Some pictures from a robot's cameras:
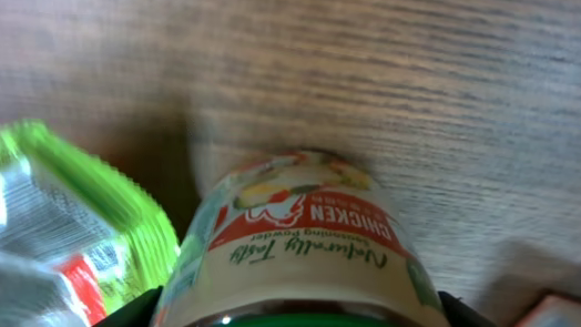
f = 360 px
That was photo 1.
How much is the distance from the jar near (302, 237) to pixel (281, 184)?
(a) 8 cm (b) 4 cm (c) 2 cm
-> c
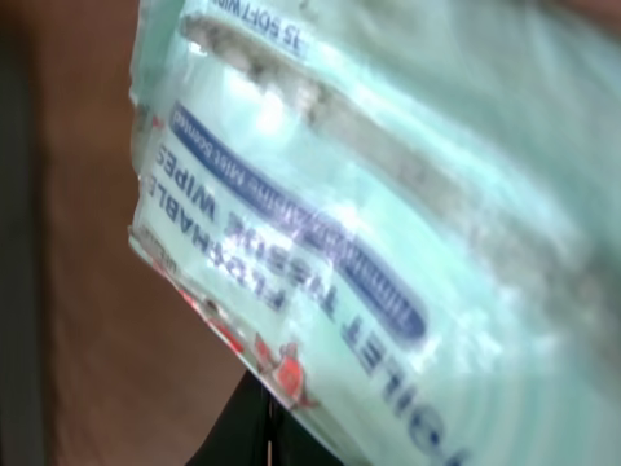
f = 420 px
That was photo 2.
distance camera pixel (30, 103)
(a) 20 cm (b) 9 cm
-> a
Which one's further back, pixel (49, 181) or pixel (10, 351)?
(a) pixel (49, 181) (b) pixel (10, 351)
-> b
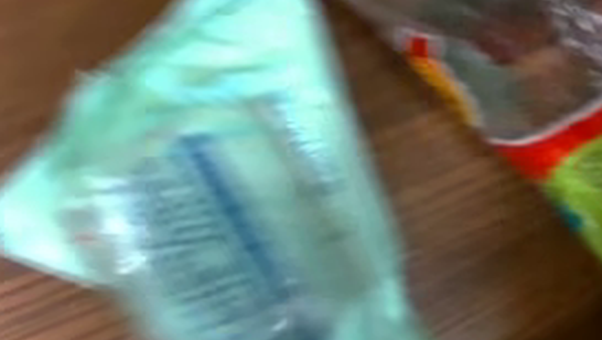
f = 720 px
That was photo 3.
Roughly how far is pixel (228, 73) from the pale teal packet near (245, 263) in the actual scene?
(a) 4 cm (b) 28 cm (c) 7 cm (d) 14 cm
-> a
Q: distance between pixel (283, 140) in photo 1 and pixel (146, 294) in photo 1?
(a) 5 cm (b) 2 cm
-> a
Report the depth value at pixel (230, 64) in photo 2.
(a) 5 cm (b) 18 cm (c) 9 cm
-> c
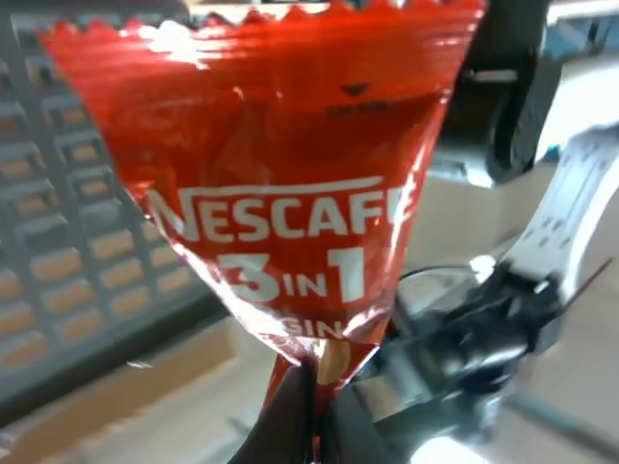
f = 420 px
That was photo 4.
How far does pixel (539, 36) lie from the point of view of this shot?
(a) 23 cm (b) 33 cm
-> a
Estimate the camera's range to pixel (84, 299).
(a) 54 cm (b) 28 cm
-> b
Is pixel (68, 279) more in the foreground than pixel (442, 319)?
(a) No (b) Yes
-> b
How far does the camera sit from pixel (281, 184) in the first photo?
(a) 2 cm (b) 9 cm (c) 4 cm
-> b
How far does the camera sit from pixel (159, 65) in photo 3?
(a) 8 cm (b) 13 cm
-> b
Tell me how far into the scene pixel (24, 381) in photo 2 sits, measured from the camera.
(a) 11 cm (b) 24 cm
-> b
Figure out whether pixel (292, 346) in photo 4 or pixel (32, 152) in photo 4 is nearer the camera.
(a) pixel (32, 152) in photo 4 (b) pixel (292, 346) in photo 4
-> b
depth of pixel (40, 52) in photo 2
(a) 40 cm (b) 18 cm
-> b
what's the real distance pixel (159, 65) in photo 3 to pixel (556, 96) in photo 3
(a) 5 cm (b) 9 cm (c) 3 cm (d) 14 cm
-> b
